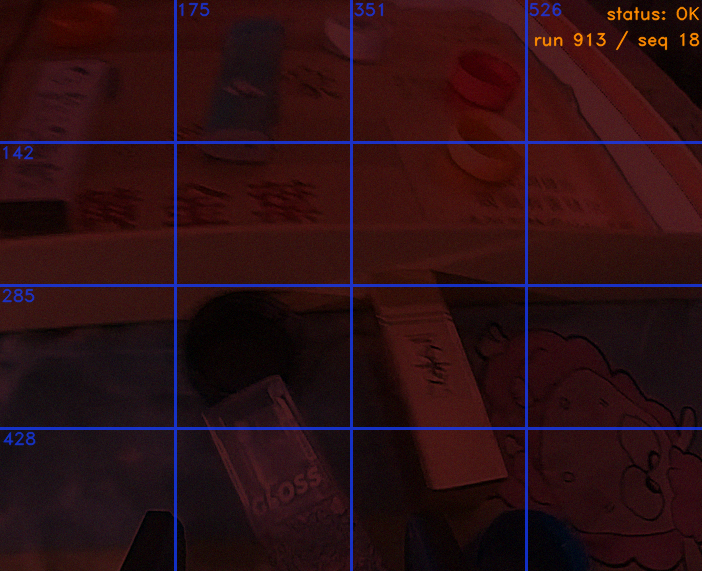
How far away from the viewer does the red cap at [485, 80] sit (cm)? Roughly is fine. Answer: 27 cm
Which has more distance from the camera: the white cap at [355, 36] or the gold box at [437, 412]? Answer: The white cap
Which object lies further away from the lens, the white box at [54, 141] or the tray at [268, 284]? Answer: The white box
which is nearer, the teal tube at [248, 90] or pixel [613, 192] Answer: The teal tube at [248, 90]
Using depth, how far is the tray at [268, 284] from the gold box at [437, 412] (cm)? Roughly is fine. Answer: 5 cm
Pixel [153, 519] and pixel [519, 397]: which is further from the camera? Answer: Pixel [519, 397]
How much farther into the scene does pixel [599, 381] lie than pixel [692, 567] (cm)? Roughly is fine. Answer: 3 cm
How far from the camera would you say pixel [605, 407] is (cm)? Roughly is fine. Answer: 17 cm
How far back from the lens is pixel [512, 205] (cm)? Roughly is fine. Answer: 22 cm
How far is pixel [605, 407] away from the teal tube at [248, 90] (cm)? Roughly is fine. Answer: 16 cm
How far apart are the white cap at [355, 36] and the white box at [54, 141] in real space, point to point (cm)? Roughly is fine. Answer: 14 cm
